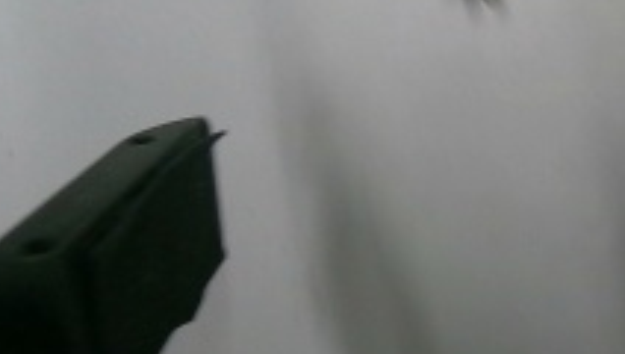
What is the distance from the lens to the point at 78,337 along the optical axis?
6.9 cm

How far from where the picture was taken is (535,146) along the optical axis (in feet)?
0.379

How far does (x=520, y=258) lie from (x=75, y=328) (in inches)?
3.09

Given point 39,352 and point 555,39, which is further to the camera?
point 555,39

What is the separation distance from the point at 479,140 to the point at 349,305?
41 mm

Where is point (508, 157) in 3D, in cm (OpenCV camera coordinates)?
(3.7, -0.3, 11.7)

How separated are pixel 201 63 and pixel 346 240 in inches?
1.78

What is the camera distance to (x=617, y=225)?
11.2cm

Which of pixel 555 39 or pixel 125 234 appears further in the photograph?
pixel 555 39

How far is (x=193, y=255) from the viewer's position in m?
0.092

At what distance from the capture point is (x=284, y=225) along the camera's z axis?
12.9 cm

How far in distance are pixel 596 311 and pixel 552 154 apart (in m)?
0.030

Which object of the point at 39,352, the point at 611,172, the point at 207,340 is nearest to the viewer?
the point at 39,352

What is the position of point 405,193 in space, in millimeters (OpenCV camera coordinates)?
(18, 3, 123)

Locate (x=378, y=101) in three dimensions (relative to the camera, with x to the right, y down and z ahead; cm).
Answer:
(1.3, -1.4, 12.3)

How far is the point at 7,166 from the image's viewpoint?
145mm

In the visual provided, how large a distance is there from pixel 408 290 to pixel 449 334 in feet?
0.038

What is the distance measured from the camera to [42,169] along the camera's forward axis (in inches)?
5.61

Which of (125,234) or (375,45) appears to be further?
(375,45)

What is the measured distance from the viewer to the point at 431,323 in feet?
0.403

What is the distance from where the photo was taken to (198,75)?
132 mm

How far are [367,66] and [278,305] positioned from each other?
50 mm

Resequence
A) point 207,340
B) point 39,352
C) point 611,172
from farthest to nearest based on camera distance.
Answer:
point 207,340
point 611,172
point 39,352
